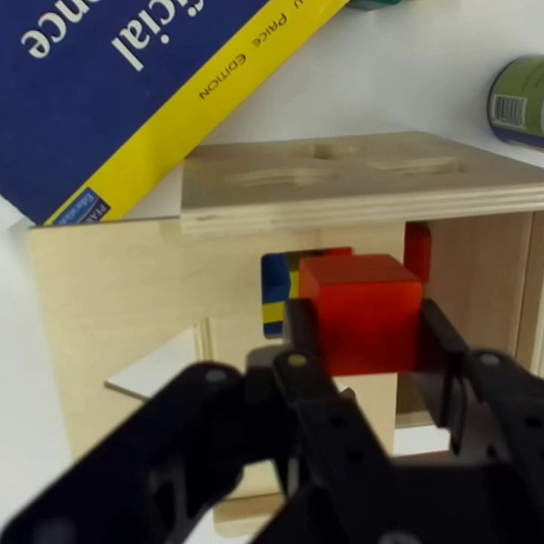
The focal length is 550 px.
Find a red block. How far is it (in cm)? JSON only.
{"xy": [362, 288], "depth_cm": 15.4}
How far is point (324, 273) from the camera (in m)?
0.163
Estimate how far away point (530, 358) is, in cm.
22.1
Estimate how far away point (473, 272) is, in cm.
26.3
